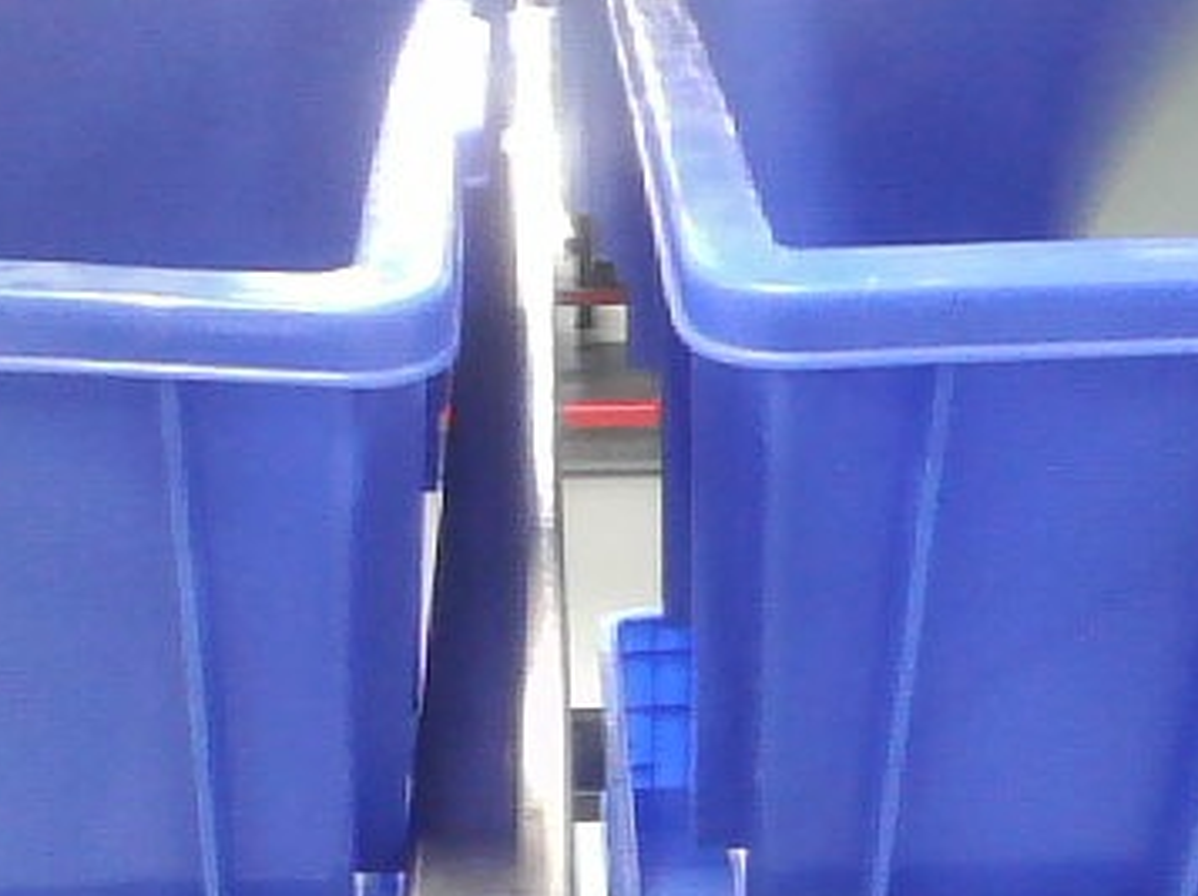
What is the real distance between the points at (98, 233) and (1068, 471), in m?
0.42
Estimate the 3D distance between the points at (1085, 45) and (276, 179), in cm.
35.2
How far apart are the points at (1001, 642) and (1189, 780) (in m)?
0.06
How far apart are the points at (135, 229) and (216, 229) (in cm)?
2.9
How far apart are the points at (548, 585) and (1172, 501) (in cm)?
21.4
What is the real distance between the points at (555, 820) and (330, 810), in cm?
6.3
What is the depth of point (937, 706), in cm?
33.7
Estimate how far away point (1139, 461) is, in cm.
30.9
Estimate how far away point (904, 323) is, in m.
0.28
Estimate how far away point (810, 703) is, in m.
0.34
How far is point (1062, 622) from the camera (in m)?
0.33
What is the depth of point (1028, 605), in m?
0.32
